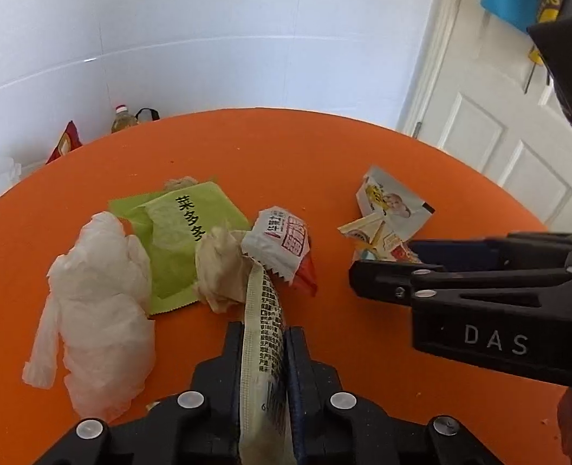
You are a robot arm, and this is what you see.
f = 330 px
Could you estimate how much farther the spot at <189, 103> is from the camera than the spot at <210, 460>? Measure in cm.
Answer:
95.3
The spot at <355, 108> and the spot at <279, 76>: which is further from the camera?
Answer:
spot at <355, 108>
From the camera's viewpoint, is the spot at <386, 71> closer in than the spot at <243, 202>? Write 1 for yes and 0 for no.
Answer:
0
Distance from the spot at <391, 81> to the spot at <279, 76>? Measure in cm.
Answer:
48.2
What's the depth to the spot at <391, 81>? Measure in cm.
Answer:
121.2
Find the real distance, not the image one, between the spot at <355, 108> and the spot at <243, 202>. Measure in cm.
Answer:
114.8
